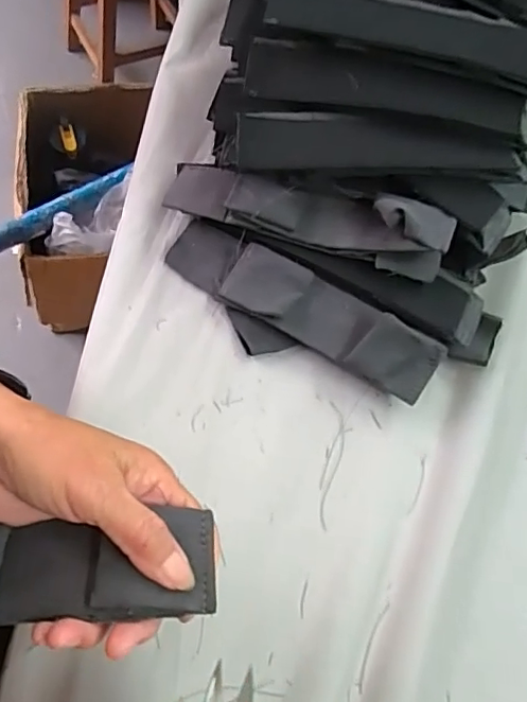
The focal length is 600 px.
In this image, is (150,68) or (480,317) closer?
(480,317)

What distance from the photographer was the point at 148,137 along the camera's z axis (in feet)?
1.602

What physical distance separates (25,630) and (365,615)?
19.8cm

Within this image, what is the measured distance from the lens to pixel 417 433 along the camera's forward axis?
42.5cm

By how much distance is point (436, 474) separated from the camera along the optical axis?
1.372ft

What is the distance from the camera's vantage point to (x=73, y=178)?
106.3cm

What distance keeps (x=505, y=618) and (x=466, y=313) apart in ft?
0.620

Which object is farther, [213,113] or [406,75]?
[213,113]

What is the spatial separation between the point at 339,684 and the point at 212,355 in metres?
0.210

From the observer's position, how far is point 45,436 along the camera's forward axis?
0.843ft

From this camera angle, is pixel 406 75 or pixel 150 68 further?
pixel 150 68

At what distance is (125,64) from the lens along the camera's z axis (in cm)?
142.4

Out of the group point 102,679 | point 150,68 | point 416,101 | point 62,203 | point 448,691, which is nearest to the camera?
point 102,679

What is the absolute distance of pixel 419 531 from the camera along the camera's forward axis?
0.402 metres

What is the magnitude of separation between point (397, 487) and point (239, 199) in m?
0.218

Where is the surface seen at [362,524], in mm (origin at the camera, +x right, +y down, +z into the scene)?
(58, 108, 394)

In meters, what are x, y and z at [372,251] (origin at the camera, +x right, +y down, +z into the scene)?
(0.068, -0.066, 0.408)

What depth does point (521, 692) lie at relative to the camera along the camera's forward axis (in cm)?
37.4

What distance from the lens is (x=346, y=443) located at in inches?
16.28

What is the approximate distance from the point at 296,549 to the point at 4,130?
142.5cm

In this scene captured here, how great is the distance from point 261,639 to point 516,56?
0.396 meters

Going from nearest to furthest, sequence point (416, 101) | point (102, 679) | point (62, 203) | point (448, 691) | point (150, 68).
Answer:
point (102, 679) < point (448, 691) < point (416, 101) < point (62, 203) < point (150, 68)

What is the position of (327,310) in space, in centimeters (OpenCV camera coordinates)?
(4.0, -2.9, 42.1)
